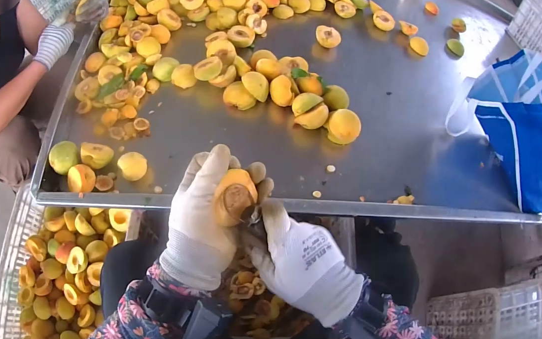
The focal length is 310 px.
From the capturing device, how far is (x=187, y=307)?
26.8 cm

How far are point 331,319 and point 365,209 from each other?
0.748 feet

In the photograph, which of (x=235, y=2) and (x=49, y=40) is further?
(x=235, y=2)

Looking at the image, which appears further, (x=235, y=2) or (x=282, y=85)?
(x=235, y=2)

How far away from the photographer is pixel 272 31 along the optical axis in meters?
0.742

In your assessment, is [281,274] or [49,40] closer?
[281,274]

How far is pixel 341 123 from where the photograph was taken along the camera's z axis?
551mm

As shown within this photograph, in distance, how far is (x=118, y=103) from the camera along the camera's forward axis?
0.576 meters

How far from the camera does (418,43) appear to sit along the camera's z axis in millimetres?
775

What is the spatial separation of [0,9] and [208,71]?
1.955 ft

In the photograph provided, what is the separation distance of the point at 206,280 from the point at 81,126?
527mm

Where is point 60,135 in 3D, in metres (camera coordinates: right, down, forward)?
(-0.418, -0.083, 0.515)

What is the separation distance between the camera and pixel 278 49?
0.706 meters

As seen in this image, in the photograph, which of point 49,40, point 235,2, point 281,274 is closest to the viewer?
point 281,274

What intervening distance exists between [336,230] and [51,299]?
0.727 m

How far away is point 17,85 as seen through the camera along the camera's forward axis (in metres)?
0.477

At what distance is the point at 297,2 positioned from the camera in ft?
2.476

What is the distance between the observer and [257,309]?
57.9 centimetres

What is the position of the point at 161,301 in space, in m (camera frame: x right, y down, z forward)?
(-0.102, 0.126, 0.261)

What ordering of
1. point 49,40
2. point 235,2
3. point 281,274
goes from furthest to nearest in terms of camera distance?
1. point 235,2
2. point 49,40
3. point 281,274

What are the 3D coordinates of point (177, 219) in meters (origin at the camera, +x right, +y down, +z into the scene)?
(-0.088, 0.047, 0.277)

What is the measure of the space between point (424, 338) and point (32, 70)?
834 mm

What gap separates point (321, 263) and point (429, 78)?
694 mm
